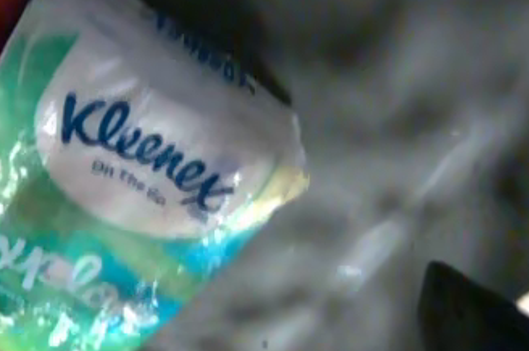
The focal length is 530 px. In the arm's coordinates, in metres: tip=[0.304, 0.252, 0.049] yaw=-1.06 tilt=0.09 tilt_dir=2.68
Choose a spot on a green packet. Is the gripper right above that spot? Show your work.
Green packet: at (124, 165)
Going straight down, the gripper lands at: (202, 294)
Offset right in the image: about -0.012 m
Offset up in the image: about 0.028 m
Image right, in the arm's axes = (cos(yaw), sin(yaw)) = (cos(-1.06), sin(-1.06)) = (0.489, -0.872)
Image up, in the arm's axes = (-sin(yaw), cos(yaw)) = (0.872, 0.489)
Move = offset right * image right + offset up * image up = -0.012 * (0.489, -0.872) + 0.028 * (0.872, 0.489) = (0.019, 0.024) m
Goal = tip + move = (0.304, 0.252) + (0.019, 0.024) = (0.323, 0.276) m
Distance to move = sqrt(0.019^2 + 0.024^2) = 0.031 m
Lined up (within 0.02 m)? 0.031 >= 0.02, so no
